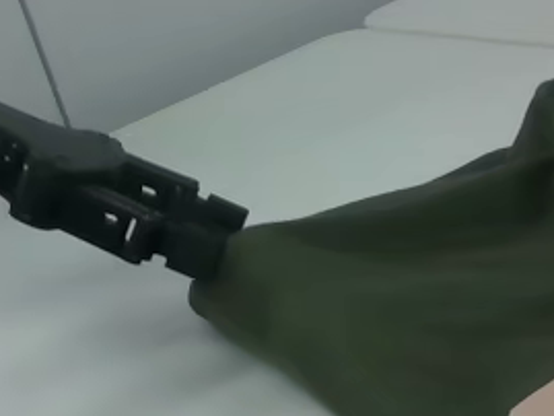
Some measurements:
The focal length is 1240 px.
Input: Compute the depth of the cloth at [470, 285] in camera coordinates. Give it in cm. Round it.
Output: 49 centimetres.
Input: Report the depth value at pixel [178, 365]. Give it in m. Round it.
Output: 0.51 metres.
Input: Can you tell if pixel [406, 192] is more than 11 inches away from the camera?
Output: Yes.
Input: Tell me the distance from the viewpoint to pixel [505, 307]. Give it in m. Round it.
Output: 0.46 metres.
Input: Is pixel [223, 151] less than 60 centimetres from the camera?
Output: No.
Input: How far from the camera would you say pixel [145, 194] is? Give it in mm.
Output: 515 millimetres.
